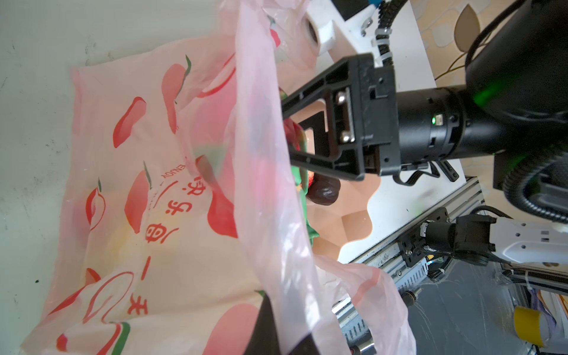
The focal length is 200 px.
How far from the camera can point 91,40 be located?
0.284 m

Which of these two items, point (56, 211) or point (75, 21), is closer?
point (56, 211)

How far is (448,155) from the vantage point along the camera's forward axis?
156 mm

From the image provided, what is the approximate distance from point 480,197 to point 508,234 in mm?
354

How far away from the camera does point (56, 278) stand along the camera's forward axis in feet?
0.788

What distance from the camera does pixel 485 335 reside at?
21.35 inches

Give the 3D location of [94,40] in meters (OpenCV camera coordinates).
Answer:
(-0.273, -0.185, 0.286)

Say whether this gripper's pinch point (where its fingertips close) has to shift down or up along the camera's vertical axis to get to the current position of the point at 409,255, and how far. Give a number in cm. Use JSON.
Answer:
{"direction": "down", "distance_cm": 11.8}

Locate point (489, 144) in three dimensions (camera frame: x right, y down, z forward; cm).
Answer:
(15.5, -2.3, 14.9)

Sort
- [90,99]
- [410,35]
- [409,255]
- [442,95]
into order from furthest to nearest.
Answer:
[410,35] > [409,255] > [90,99] > [442,95]

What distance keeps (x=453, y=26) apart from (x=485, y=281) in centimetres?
69.9

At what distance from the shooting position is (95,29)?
0.943ft

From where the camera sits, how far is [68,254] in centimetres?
24.7

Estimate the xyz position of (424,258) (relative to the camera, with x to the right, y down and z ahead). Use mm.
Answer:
(347, 187, 489)

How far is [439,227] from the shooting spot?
45.8cm

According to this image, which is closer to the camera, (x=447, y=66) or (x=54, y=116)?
(x=54, y=116)

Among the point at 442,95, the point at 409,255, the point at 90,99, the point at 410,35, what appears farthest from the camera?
the point at 410,35

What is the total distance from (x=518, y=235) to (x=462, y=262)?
10.11 inches

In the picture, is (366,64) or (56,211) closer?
(366,64)

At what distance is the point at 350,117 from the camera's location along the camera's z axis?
0.120m

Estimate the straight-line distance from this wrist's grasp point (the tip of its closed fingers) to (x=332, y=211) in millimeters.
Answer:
308

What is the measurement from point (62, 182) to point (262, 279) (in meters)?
0.334

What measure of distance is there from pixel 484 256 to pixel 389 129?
0.449 metres

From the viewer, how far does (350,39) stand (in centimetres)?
15.2

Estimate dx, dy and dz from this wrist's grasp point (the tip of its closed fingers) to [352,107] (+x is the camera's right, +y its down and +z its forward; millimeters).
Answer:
(42, -90, 25)

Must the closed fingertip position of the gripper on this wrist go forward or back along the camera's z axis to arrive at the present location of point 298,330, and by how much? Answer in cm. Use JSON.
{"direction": "back", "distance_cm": 3.1}

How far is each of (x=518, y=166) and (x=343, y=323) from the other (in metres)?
0.359
